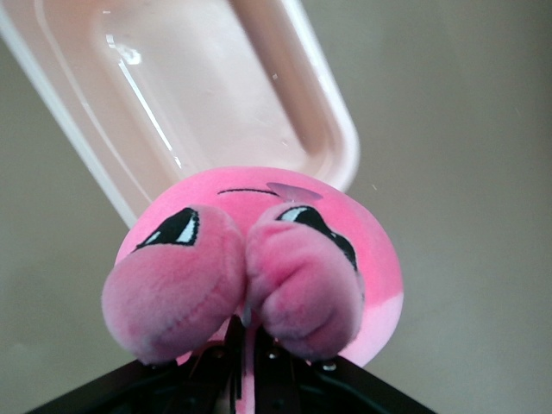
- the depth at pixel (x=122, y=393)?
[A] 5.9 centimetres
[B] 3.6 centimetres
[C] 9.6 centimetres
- [C]
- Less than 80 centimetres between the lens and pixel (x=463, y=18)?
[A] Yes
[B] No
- [A]
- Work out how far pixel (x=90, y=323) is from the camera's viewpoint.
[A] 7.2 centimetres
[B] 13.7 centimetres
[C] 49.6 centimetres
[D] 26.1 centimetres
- [C]
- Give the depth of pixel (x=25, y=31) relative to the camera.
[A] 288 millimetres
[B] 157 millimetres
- [A]
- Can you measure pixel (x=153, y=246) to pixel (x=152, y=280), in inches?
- 0.5 inches
